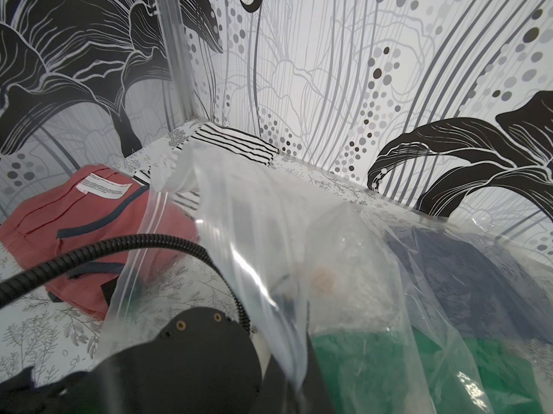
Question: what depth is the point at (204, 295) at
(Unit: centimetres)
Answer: The camera is 34.3cm from the point at (204, 295).

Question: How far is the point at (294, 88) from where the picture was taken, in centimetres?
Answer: 50.6cm from the camera.

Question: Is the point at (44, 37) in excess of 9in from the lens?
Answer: Yes

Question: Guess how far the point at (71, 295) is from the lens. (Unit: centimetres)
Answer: The point at (71, 295) sits about 31.2cm away.

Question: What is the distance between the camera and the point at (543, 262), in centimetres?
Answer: About 44.1cm.

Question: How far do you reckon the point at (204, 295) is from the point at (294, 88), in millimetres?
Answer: That's roughly 421mm.

